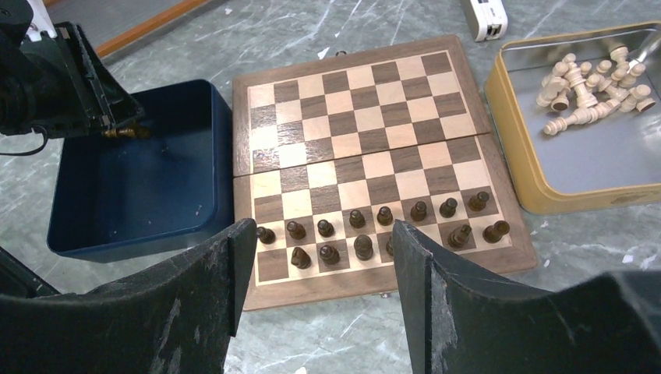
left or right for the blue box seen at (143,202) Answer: left
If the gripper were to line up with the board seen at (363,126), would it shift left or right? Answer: right
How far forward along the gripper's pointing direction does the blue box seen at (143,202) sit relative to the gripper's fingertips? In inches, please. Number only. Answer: 6.5
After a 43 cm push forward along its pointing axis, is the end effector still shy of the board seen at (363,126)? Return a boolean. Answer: False
